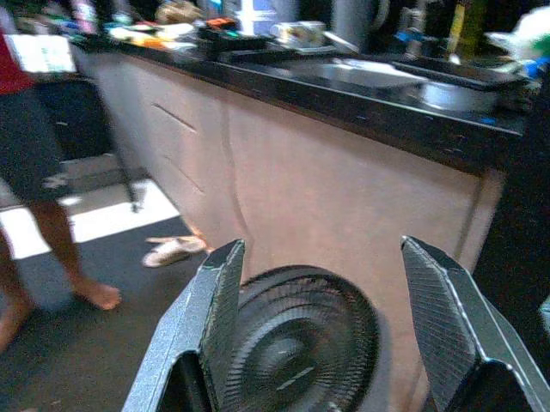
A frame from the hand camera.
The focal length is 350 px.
From the camera's viewpoint, the closer of the spot at (35, 204) and the spot at (284, 292) is the spot at (284, 292).
From the camera's viewpoint, the closer of the spot at (301, 27) and the spot at (468, 351) is the spot at (468, 351).
From the camera's viewpoint, the closer of the spot at (315, 396) and the spot at (505, 350) is the spot at (505, 350).
The photo places the spot at (478, 358) at a depth of 66 mm.
The distance separating the spot at (35, 204) and the spot at (478, 358) is roughly 1204 mm.
